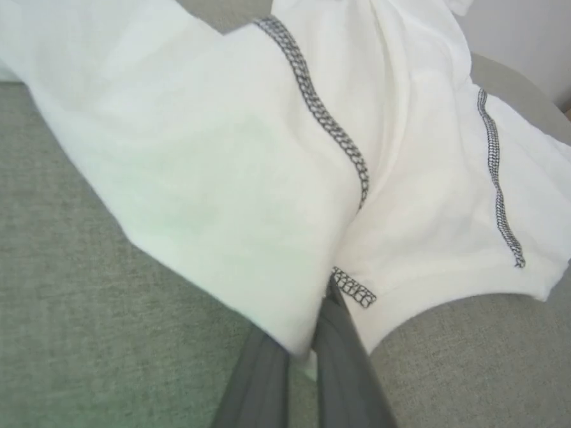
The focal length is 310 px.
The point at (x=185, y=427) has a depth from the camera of 9.4 cm.
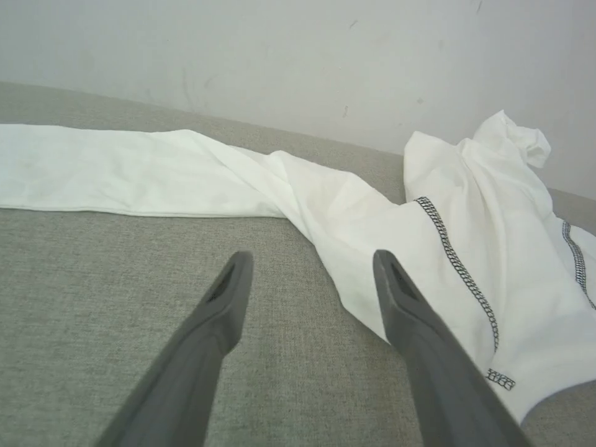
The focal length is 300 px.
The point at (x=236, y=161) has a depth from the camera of 26.7 cm.
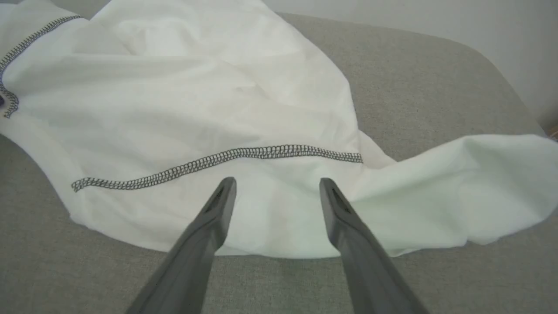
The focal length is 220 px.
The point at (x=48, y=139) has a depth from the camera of 16.3 cm.
